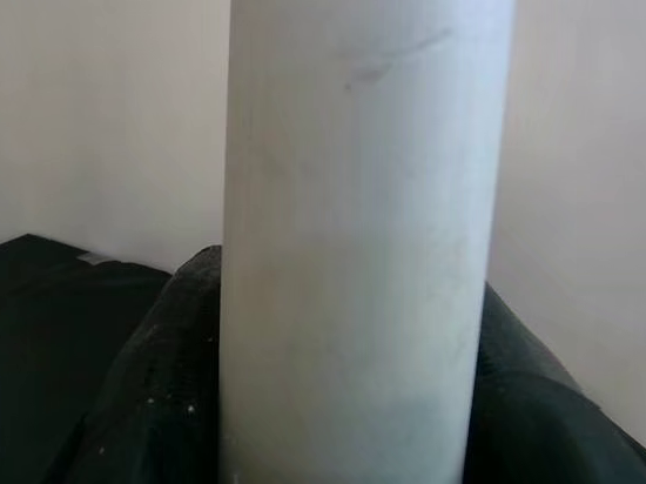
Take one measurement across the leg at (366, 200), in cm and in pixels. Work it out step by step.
Actual size ~ 3.4 cm
Opposite edges: (224, 196), (494, 205)
Size in the image = sqrt((494 - 224)**2 + (205 - 196)**2) = 270 px
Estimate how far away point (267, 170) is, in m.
0.058
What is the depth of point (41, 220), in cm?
81.8
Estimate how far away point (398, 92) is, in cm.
5.3
